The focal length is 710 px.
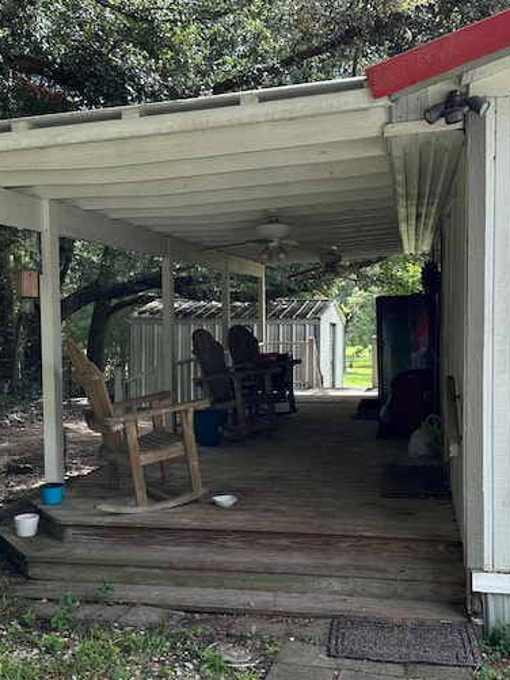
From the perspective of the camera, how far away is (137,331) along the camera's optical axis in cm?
1391

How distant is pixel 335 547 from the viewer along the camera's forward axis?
3.70m

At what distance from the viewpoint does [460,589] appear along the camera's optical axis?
10.9 feet

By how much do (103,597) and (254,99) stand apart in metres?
2.53

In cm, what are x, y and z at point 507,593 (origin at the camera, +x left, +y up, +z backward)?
(-107, -108, -299)

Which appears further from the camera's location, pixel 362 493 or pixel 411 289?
pixel 411 289

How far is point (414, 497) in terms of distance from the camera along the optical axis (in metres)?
4.52

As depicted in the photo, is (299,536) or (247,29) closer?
(299,536)

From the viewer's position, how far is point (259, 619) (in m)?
3.34

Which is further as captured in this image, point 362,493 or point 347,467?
point 347,467

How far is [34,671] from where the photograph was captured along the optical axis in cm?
279

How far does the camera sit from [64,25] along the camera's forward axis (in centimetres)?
816

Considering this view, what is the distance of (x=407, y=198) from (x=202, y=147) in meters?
1.79

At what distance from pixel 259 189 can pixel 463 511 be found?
2345 millimetres

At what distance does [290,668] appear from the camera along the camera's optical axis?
2839 millimetres

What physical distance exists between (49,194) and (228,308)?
179 inches

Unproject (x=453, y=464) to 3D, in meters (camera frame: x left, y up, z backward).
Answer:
(-1.18, -0.74, -4.21)

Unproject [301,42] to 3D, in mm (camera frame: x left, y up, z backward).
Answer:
(-567, 3594, -8747)

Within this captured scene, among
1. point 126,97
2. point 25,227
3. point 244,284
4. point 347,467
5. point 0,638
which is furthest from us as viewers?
point 244,284

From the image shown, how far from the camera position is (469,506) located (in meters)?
3.06

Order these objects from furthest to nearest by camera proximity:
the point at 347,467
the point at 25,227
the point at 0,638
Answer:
the point at 347,467
the point at 25,227
the point at 0,638

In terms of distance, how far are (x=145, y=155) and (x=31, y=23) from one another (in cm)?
510

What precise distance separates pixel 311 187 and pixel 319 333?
10.5 meters
